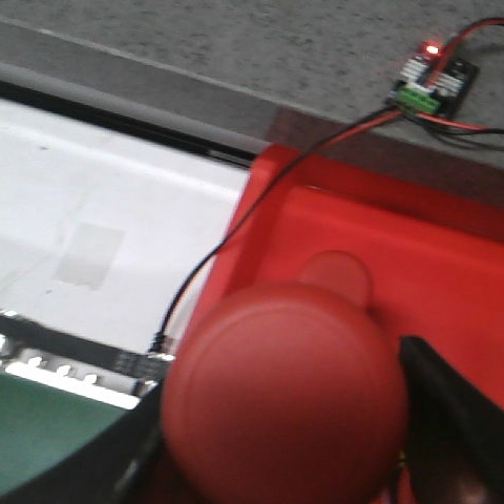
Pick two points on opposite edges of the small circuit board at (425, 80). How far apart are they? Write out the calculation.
Actual size ~ 3.5 cm
Edge pixels: (402, 69), (462, 99)
Apparent size = sqrt((462 - 402)**2 + (99 - 69)**2) = 67 px
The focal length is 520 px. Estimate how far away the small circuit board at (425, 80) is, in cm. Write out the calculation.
Depth = focal length * actual size / apparent size = 520 * 3.5 / 67 = 27.2 cm
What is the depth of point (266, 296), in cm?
8.1
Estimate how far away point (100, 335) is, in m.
0.306
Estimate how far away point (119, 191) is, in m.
0.347
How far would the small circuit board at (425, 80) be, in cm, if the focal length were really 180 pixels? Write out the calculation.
Depth = focal length * actual size / apparent size = 180 * 3.5 / 67 = 9.4 cm
